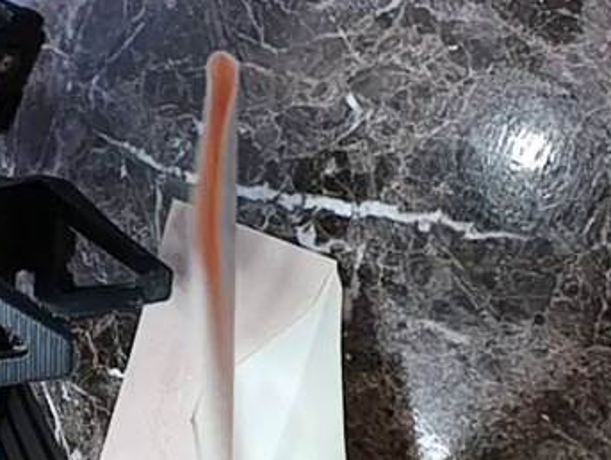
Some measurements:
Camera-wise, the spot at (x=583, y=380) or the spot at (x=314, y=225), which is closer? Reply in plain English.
Of the two, the spot at (x=583, y=380) and the spot at (x=314, y=225), the one nearest the camera is the spot at (x=583, y=380).
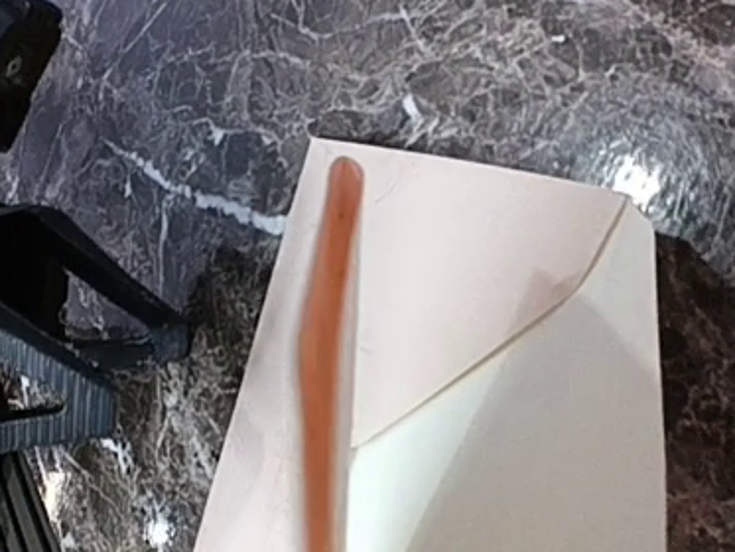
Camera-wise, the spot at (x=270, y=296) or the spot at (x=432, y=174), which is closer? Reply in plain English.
Of the two, the spot at (x=270, y=296) and the spot at (x=432, y=174), the one nearest the camera is the spot at (x=432, y=174).
